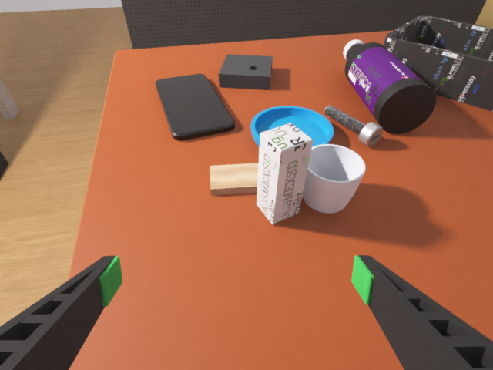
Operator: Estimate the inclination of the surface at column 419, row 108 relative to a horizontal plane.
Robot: About 90°
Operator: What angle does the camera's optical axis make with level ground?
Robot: About 44°
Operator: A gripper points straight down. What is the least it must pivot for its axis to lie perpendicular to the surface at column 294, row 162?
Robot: About 90°
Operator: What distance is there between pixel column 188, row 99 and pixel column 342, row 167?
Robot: About 205 mm
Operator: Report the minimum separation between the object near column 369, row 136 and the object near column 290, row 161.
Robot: About 111 mm
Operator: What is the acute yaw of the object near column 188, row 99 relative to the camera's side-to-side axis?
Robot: About 70°
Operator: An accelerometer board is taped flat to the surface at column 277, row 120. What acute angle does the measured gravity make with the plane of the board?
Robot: About 88°
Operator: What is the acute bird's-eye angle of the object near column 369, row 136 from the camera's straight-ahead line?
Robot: About 35°
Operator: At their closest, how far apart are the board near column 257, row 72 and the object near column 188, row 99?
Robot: About 11 mm
